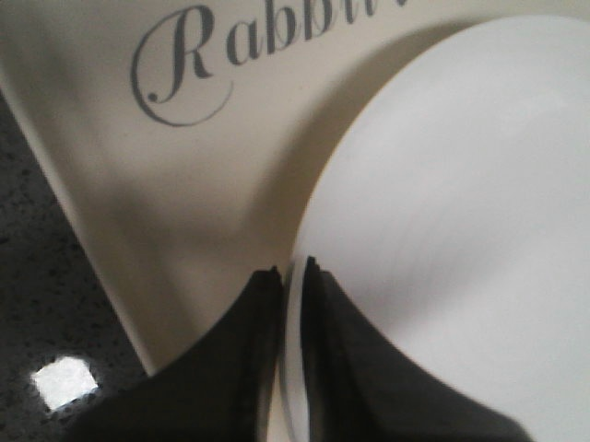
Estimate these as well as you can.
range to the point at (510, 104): 16.5 centimeters
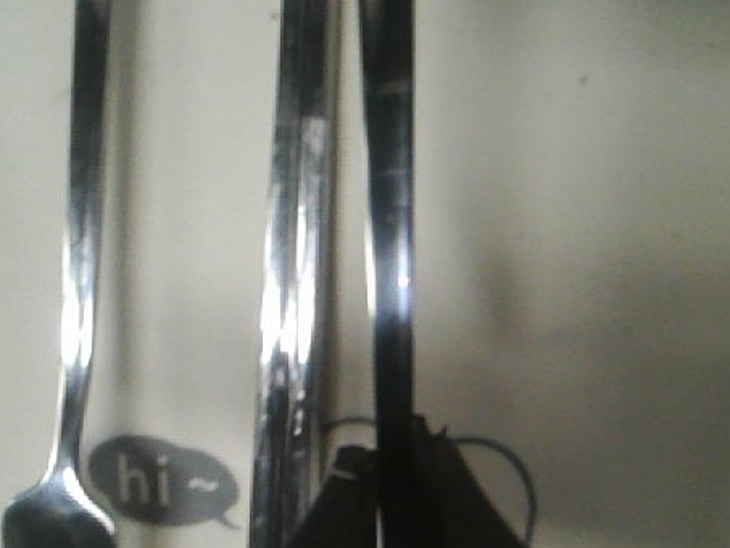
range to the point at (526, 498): 14.4 centimeters
